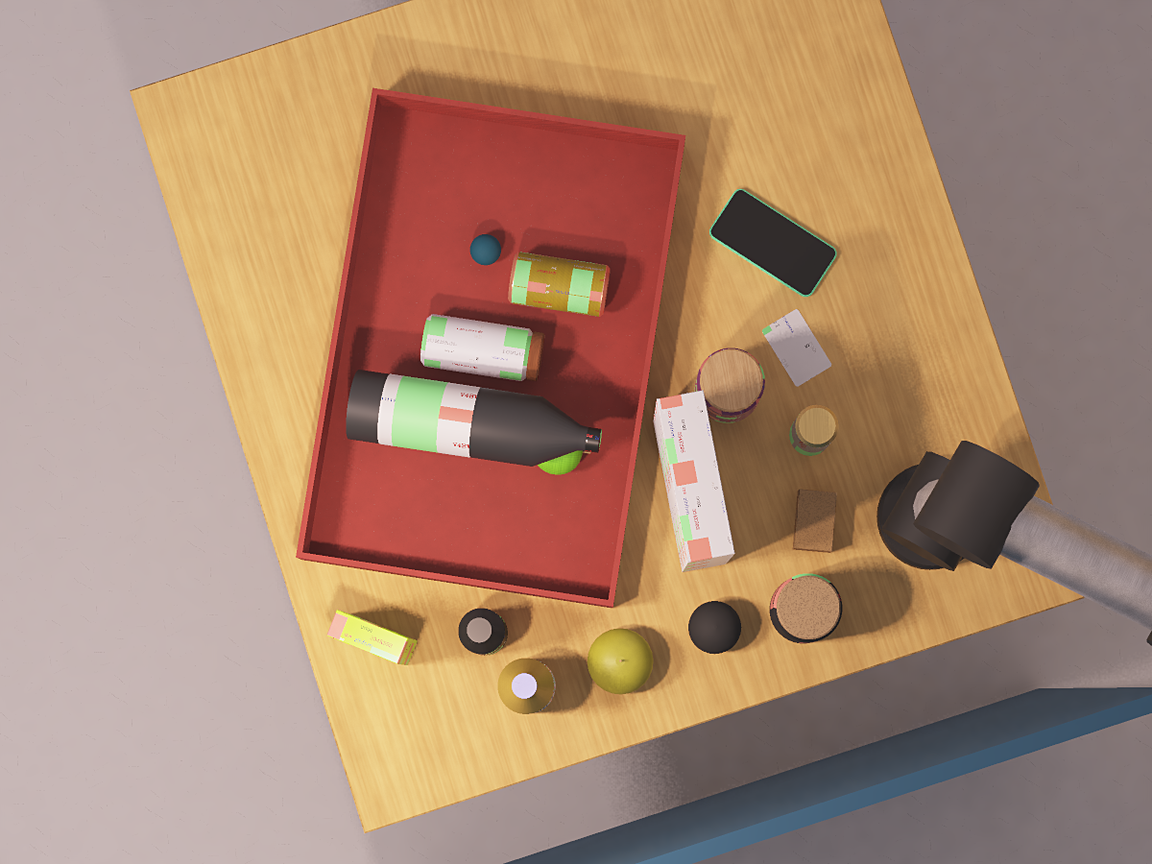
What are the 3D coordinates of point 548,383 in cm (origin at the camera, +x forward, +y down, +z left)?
(379.6, -6.2, 3.5)

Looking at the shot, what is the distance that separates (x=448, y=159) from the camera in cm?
382.3

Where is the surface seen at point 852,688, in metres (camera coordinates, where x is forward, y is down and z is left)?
(4.512, 0.389, -0.418)

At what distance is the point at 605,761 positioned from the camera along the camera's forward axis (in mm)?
4507

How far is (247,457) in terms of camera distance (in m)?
3.796

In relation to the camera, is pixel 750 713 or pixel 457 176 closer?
pixel 457 176

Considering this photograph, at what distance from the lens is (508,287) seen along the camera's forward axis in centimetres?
380.8

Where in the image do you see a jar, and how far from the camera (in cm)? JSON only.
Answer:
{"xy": [731, 384], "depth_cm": 366.6}

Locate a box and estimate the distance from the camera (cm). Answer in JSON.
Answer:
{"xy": [814, 520], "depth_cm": 374.3}

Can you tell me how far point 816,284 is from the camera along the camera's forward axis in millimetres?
3798

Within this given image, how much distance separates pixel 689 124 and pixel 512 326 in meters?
0.354

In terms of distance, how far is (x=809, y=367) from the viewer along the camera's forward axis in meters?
3.796

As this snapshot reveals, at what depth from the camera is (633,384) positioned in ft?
12.451

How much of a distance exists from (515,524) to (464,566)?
0.275 ft

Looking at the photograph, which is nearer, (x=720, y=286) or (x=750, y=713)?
(x=720, y=286)

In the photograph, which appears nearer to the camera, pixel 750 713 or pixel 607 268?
pixel 607 268

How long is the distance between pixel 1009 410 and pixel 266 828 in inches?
54.91

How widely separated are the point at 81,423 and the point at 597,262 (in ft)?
3.630

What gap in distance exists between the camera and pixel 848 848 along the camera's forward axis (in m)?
4.491
